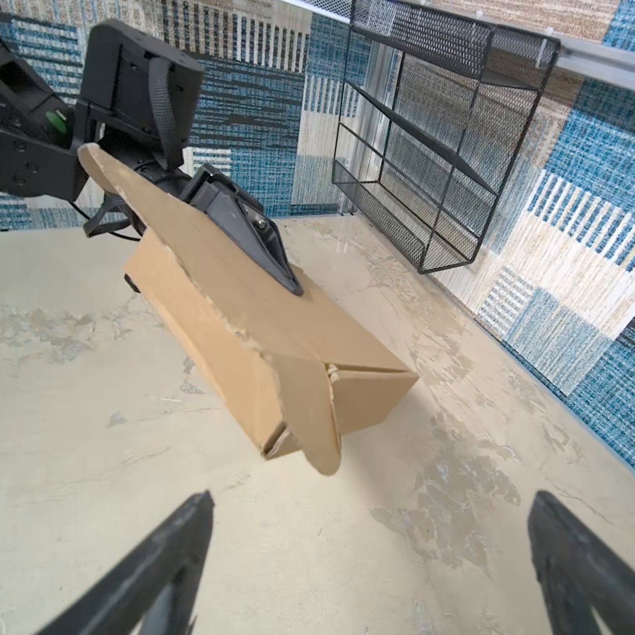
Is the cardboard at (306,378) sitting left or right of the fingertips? left
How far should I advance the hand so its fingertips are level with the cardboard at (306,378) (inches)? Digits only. 2.2
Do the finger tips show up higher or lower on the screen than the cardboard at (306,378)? lower
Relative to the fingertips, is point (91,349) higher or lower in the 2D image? higher
